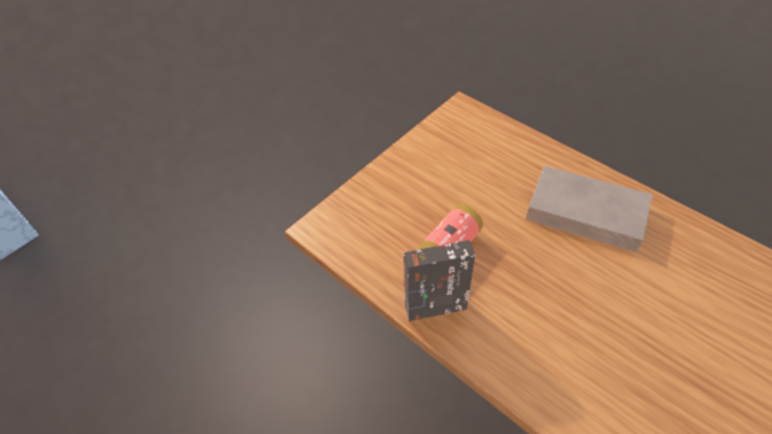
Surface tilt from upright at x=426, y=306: 0 deg
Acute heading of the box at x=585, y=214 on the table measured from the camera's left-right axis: 24 deg
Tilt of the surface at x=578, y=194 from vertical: 90 deg
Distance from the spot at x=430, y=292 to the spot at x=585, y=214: 351 mm
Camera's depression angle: 51 deg
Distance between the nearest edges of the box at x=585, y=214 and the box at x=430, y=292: 216 mm
